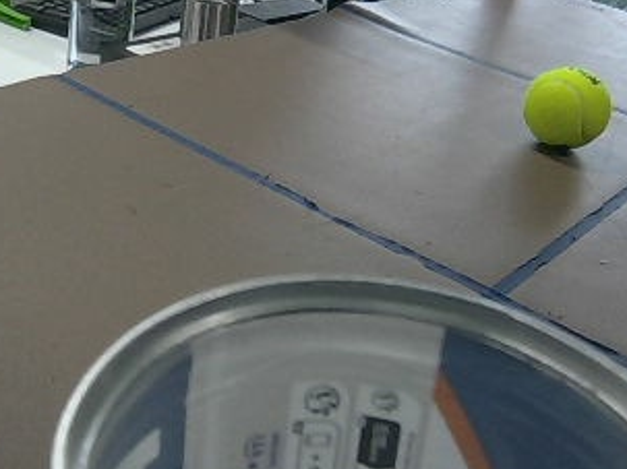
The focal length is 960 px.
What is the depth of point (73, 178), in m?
0.619
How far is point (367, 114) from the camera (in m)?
0.794
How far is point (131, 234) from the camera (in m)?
0.565
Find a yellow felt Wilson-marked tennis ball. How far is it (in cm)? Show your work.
Pixel: (565, 108)
Edges: (524, 107), (611, 107)
Size in the image = 611 - 524 = 87 px
Real size ≈ 6.6 cm
Distance from the camera = focal length * real size / size in the image = 960 * 6.6 / 87 = 72.8 cm
